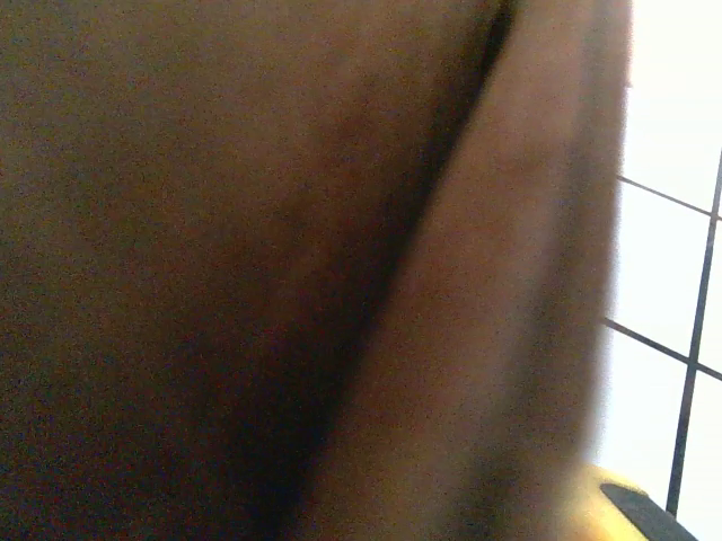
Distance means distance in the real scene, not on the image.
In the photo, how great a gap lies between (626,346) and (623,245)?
59 millimetres

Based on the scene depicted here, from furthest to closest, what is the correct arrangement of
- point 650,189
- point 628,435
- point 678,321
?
point 650,189, point 678,321, point 628,435

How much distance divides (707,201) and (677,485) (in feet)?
0.538

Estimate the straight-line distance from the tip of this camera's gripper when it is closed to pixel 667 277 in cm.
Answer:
18.9

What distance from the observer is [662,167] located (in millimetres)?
257

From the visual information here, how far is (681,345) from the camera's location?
0.190 m

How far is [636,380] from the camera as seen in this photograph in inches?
7.07

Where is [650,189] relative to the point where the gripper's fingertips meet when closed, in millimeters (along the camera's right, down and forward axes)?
(159, -82, 152)

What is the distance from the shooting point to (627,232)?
0.225 metres

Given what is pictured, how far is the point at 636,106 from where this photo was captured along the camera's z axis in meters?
0.289

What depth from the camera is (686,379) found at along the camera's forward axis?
182mm

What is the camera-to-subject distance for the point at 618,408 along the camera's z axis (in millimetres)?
172

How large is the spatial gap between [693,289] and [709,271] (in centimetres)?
1.7

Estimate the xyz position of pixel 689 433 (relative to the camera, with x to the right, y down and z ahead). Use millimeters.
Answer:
(126, 61, 169)

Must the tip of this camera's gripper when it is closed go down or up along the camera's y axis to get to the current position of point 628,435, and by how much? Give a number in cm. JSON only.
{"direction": "down", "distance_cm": 2.6}

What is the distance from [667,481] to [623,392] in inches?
1.30

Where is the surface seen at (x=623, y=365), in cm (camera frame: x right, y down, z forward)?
(10.9, 3.7, 18.3)

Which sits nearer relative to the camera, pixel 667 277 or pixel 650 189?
pixel 667 277

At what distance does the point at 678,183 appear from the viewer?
0.820 ft

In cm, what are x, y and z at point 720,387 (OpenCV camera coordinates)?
(14.7, 4.6, 18.1)

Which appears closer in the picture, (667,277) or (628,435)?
(628,435)

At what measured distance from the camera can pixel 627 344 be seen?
7.43 inches

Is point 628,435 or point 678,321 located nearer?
point 628,435

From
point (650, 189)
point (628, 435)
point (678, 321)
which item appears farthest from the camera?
point (650, 189)
